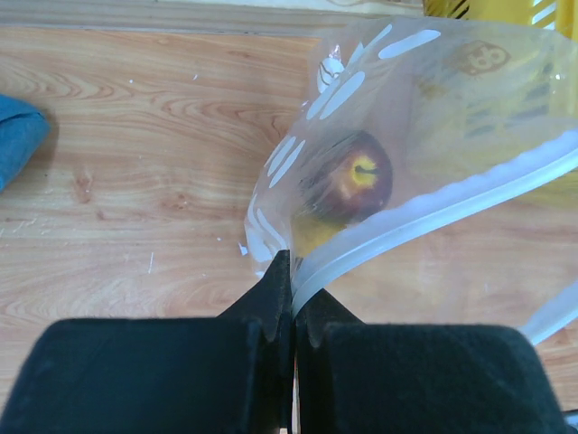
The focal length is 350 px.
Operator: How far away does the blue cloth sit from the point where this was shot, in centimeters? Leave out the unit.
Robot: 29.7
